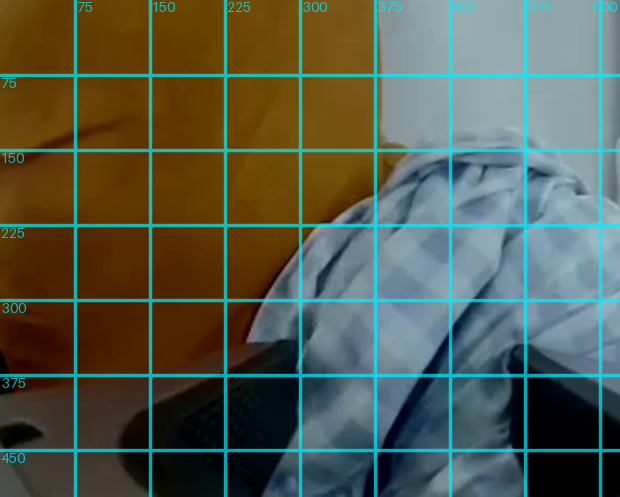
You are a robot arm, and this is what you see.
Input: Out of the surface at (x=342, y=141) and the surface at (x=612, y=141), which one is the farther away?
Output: the surface at (x=612, y=141)
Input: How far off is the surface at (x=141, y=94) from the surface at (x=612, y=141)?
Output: 57.8 cm
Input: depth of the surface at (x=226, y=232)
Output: 16.2 cm
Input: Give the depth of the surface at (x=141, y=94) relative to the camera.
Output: 15.2 cm
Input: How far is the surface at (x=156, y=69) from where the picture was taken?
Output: 15.1 cm
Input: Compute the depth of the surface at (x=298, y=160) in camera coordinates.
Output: 16.1 cm
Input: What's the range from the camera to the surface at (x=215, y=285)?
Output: 16.6 cm
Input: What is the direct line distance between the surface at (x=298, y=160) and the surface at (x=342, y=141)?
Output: 2.7 cm
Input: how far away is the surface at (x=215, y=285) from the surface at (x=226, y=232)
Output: 2.7 cm
